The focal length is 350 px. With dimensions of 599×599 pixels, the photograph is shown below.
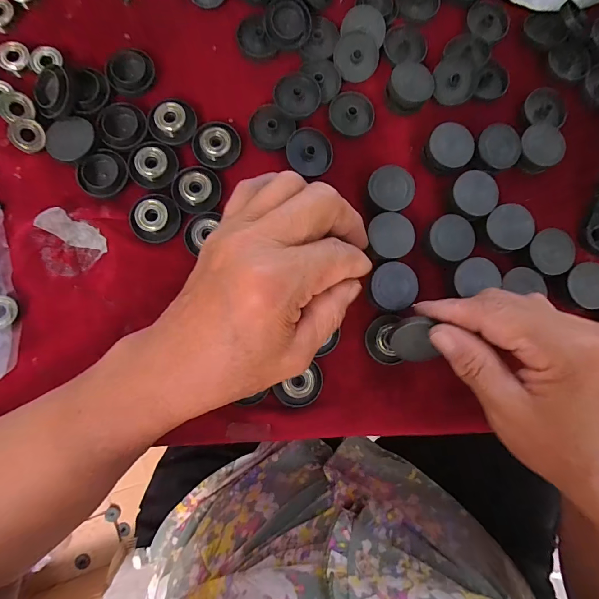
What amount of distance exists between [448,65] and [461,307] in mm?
196

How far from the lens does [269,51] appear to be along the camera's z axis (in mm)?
262

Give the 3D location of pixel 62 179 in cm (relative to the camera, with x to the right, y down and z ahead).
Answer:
(-16.3, -8.2, 24.3)

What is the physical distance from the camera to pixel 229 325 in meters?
0.151

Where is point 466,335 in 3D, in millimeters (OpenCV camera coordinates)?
(91, 20, 193)

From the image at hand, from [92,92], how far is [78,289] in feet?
0.451

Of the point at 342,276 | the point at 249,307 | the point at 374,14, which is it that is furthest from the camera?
the point at 374,14

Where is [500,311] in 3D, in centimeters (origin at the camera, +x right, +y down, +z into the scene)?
(10.4, 0.6, 18.2)

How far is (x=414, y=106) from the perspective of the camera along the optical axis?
26.5 centimetres

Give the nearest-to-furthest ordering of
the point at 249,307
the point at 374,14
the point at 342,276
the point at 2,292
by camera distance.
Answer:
the point at 249,307 < the point at 342,276 < the point at 2,292 < the point at 374,14

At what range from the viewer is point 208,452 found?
35.7cm

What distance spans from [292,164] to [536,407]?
0.675 feet

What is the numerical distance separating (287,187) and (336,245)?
0.124ft

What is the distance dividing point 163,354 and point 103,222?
13.4 centimetres

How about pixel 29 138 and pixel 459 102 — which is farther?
pixel 459 102

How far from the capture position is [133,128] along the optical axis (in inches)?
9.70

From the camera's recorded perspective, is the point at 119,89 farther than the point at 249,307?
Yes

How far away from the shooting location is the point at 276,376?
0.170 meters

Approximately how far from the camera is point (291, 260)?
152mm

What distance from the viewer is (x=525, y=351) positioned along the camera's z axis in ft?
0.570

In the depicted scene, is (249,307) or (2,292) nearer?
(249,307)

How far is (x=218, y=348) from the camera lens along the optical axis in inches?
6.13

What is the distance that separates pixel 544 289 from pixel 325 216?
0.591ft
